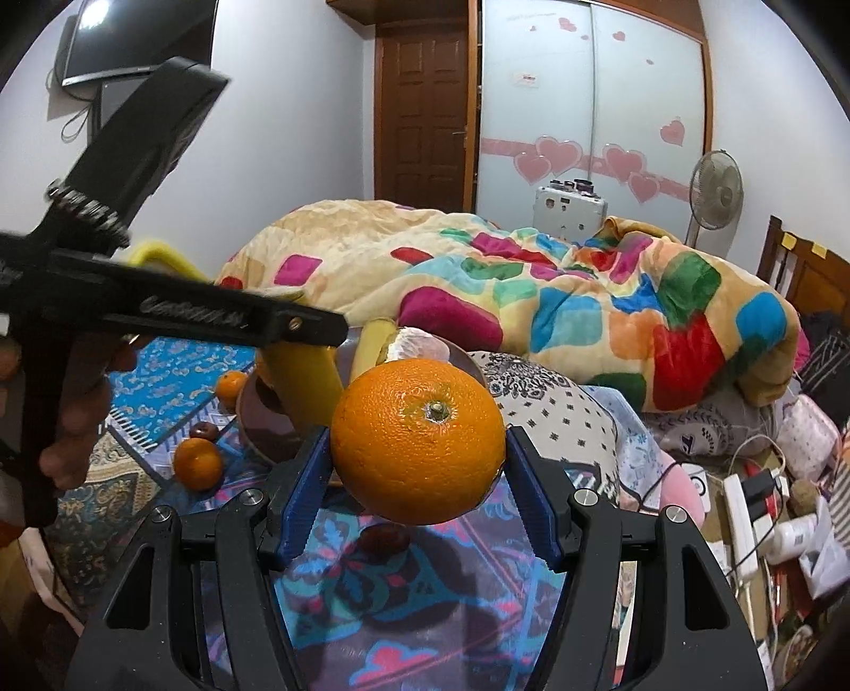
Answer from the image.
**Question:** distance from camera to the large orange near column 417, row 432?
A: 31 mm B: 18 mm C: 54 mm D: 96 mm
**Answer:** D

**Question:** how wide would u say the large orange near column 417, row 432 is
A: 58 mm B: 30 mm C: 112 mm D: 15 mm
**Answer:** A

